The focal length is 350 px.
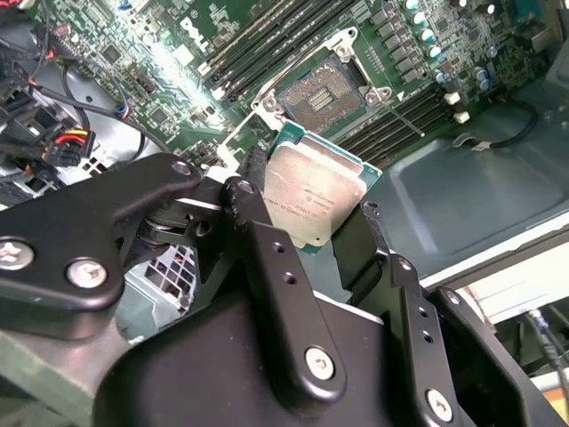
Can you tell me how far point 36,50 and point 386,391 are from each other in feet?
1.095

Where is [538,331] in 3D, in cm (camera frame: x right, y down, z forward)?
(31.5, 14.8, 43.0)

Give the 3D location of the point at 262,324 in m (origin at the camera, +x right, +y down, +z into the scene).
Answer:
(-0.004, 0.023, 0.072)

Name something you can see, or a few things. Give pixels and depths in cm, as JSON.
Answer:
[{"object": "cpu cover", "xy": [233, 143], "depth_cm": 32.1}]

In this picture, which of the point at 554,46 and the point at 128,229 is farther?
the point at 554,46

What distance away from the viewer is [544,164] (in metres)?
0.226

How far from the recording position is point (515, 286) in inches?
17.77

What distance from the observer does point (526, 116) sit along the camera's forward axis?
0.859ft

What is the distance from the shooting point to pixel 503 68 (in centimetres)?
28.0

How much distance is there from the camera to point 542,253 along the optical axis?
7.54 inches

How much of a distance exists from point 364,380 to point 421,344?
0.018 m

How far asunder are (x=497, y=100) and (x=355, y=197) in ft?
0.742

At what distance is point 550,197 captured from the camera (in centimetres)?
20.8

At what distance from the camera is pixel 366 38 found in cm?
27.0

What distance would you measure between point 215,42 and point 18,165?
0.173 metres

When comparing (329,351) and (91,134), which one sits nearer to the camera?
(329,351)

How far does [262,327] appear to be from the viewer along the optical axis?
7.1cm

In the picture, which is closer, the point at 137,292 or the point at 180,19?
the point at 180,19
